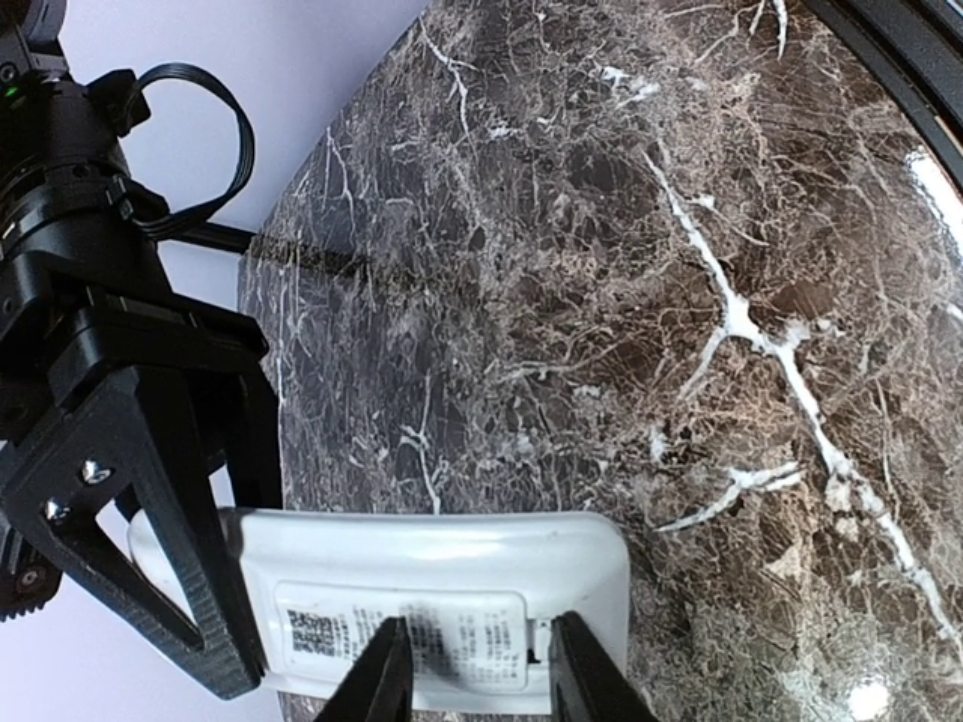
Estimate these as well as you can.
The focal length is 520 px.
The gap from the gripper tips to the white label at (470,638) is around 0.1 inches.
